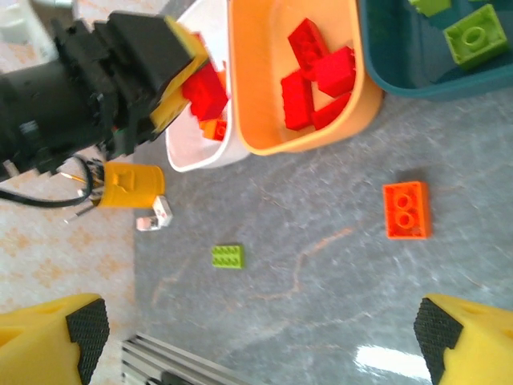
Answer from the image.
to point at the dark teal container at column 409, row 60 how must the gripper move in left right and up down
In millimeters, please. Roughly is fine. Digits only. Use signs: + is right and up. [+138, +54]
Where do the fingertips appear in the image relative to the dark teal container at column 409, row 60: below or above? below
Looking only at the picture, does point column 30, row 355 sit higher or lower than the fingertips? lower
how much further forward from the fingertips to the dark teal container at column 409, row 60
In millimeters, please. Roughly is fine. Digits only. 242
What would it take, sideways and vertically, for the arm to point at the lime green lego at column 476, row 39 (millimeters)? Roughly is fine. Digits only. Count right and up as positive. [+165, +72]
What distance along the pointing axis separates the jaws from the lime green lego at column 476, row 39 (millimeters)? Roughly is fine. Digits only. 195
